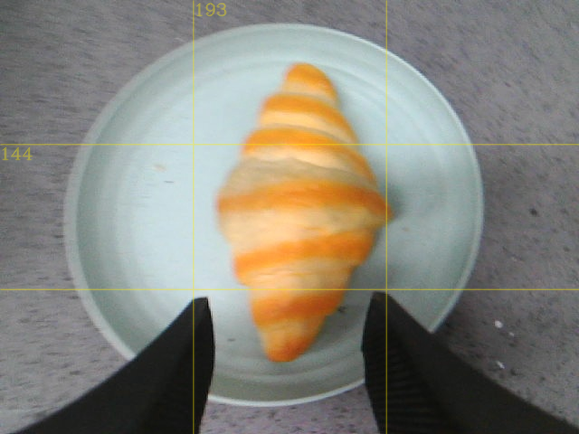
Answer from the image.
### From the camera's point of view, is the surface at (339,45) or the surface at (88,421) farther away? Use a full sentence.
When the surface at (88,421) and the surface at (339,45) are compared by camera distance, the farther is the surface at (339,45).

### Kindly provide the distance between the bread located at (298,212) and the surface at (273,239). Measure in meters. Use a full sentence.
The real-world distance between the bread located at (298,212) and the surface at (273,239) is approximately 0.016 m.

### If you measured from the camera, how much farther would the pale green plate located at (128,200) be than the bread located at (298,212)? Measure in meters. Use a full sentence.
Seen from the camera, the pale green plate located at (128,200) lies further off than the bread located at (298,212) by about 0.051 m.

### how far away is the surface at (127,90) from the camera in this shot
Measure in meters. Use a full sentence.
Relative to the camera, the surface at (127,90) sits at a depth of 0.248 m.

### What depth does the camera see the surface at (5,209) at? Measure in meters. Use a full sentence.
Along the camera's viewing axis, the surface at (5,209) is 0.249 m out.

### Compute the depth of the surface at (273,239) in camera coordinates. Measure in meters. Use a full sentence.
The surface at (273,239) lies at roughly 0.194 m from the camera.

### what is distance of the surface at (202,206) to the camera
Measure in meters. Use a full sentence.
The camera sees the surface at (202,206) at a depth of 0.244 m.

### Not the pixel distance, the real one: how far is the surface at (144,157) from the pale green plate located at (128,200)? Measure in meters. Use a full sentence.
Going straight from the surface at (144,157) to the pale green plate located at (128,200) covers 0.027 m.

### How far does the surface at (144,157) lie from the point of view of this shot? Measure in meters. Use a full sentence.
From where the picture was taken, the surface at (144,157) is about 0.253 m away.

